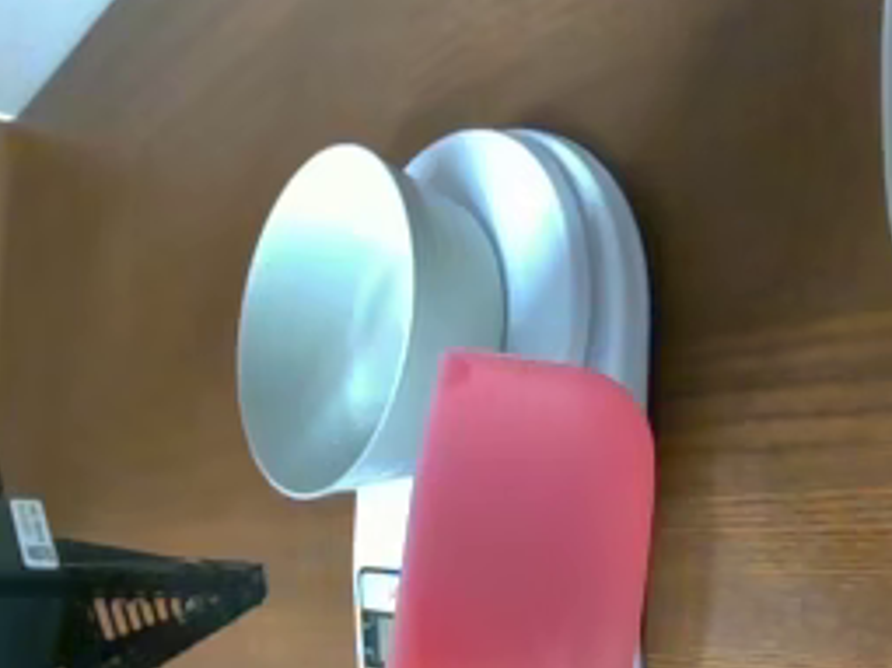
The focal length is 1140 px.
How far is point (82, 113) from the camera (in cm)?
95.7
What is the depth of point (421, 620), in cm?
10.6
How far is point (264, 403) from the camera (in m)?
0.43
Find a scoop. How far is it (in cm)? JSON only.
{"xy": [536, 463], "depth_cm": 11.1}
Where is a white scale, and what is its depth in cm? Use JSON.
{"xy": [529, 183], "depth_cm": 37.3}
